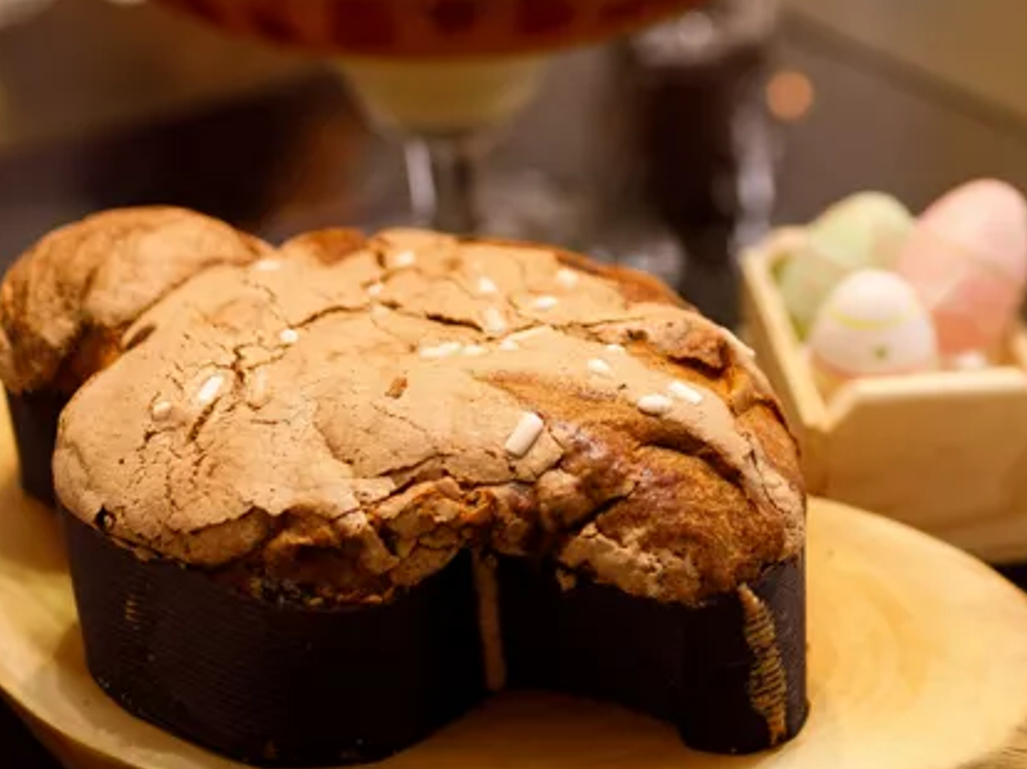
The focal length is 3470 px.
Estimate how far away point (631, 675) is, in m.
0.932
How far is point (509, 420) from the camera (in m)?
0.908
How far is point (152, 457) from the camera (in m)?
0.906
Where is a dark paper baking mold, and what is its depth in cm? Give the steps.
Location: (430, 656)
Opposite edges: (83, 651), (804, 661)
Size in the image = √((804 - 83)² + (661 - 651)²) = 721 px
Physical size ≈ 19.1 cm
Depth = focal length · physical size / size in the image = 3470 · 19.1 / 721 = 91.9 cm
